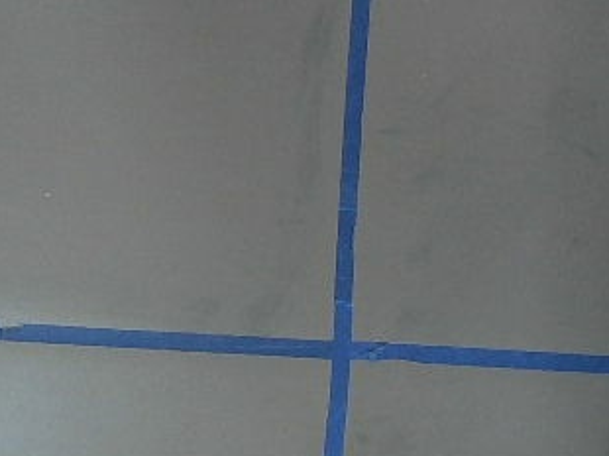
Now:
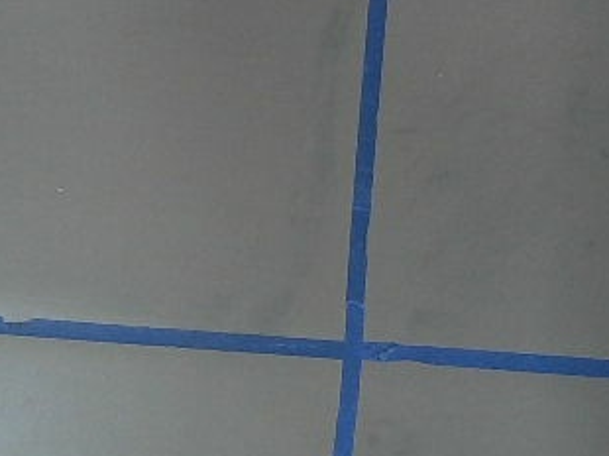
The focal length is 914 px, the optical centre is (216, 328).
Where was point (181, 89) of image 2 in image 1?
[167, 93]
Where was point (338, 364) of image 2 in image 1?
[327, 364]
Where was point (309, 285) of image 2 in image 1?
[297, 286]
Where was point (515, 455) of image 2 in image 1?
[504, 451]
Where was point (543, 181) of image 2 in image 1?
[527, 179]
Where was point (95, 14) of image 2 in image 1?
[80, 20]
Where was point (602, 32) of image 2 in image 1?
[582, 31]
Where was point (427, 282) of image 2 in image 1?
[414, 281]
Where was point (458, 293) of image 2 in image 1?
[445, 292]
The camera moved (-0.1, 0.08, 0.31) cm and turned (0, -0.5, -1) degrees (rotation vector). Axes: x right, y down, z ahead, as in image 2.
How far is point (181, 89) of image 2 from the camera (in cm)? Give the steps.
In image 1: (167, 93)
Lens distortion: small
With the camera's turn undone = (167, 93) rotated by (0, 0.5, 1) degrees = (179, 92)
Disparity in y = 92 - 89 = 3 px, too small to triangulate
Depth ≈ 49.4 cm
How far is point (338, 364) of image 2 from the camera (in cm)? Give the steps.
In image 1: (327, 364)
Lens distortion: small
With the camera's turn undone = (327, 364) rotated by (0, 0.5, 1) degrees = (334, 366)
Disparity in x = 334 - 338 = -4 px, too small to triangulate
Depth ≈ 49.7 cm
